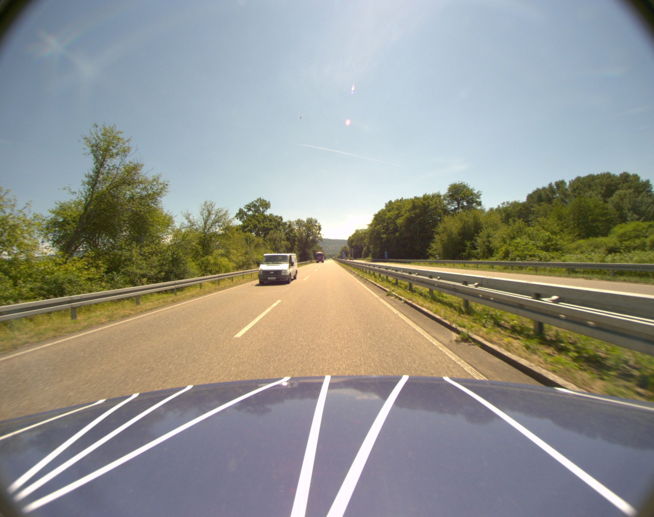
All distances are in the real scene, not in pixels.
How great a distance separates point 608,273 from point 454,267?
11.8 metres

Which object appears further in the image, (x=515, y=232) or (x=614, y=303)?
(x=515, y=232)

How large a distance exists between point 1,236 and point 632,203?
425 feet

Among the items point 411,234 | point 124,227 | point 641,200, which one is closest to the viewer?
point 124,227

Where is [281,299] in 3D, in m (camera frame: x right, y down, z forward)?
(-1.95, 1.60, 9.68)

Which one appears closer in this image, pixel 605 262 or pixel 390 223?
pixel 605 262

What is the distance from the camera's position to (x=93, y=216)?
43.1 feet

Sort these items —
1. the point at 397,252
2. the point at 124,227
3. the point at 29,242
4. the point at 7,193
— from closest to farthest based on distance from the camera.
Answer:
the point at 7,193 < the point at 29,242 < the point at 124,227 < the point at 397,252

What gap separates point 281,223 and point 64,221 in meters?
38.7

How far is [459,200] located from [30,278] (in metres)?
53.3

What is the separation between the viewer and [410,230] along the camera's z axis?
48.4 m

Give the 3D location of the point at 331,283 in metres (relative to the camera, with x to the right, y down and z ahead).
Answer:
(0.20, 1.45, 14.58)

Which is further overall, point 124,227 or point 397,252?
point 397,252

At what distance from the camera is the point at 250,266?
29.6 m

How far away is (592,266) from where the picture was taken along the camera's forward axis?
11.7 m

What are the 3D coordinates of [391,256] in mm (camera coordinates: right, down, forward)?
(17038, -1169, 62197)

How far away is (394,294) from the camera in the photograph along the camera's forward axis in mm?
9049

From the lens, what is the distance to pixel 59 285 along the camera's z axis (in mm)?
8126

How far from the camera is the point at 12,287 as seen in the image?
8151 mm

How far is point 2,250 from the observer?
310 inches

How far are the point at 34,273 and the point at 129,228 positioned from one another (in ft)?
25.1

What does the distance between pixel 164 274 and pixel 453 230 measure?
34300 millimetres

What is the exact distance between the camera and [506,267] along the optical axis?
1979 cm
